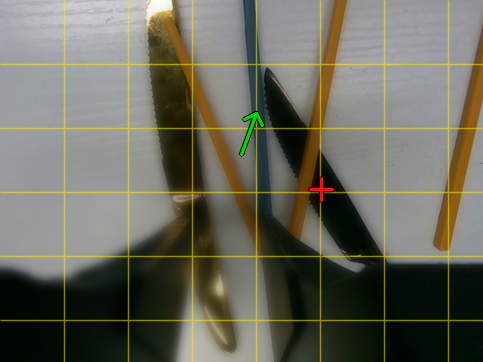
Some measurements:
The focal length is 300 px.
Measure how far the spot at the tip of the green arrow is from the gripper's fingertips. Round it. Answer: 2 in.
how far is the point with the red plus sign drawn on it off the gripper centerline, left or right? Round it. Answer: Right 2 in.
